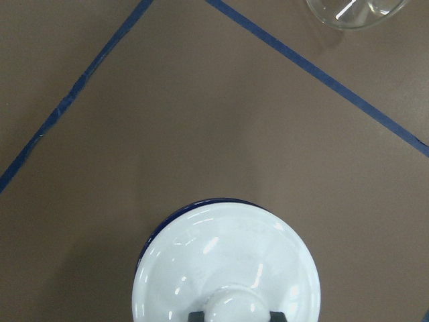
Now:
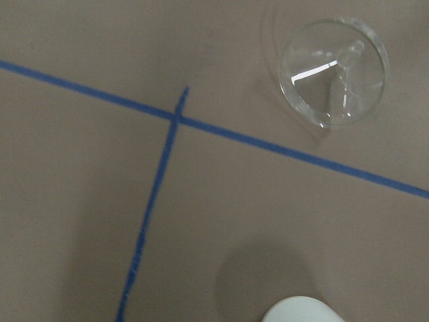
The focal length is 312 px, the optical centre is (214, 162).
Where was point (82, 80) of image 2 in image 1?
out of view
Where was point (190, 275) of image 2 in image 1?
[122, 142]
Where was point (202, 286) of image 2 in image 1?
[131, 160]
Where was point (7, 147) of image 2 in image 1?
out of view
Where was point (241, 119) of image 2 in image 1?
out of view
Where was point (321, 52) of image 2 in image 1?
out of view
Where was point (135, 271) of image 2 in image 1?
[63, 116]
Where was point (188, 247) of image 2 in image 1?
[132, 112]
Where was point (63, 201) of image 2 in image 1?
[13, 14]
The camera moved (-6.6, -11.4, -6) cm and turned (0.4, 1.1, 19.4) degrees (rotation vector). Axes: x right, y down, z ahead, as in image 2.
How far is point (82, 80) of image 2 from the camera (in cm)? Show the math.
Match in image 1: out of view, so can't triangulate
Estimated depth ≈ 37.8 cm
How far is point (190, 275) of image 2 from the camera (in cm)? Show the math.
Match in image 1: (122, 142)
Lens distortion: small
With the camera's turn undone = (122, 142) rotated by (-0.4, -1.1, -19.4) degrees = (115, 177)
Shift in y = 177 - 275 = -98 px
Pixels from centre = 177 - 162 = 15 px
Depth = (focal length × move down - pixels from centre × move ahead) / shift = (312 × (-11.4) - 15 × (-6)) / (-98) = (-3556.8 - (-90)) / (-98) = -3466.8 / (-98) = 35.4 cm
